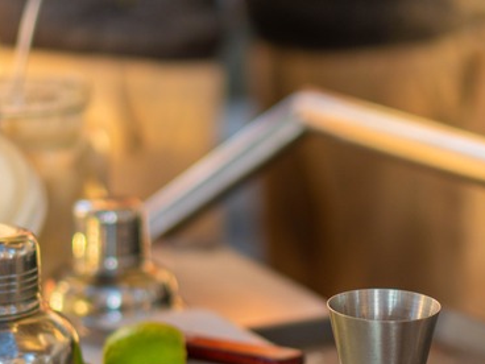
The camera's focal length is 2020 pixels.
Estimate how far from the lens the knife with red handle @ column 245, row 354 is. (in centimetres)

95.5

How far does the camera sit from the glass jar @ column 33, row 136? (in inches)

44.4

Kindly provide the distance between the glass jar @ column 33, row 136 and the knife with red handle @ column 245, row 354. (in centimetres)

24.6

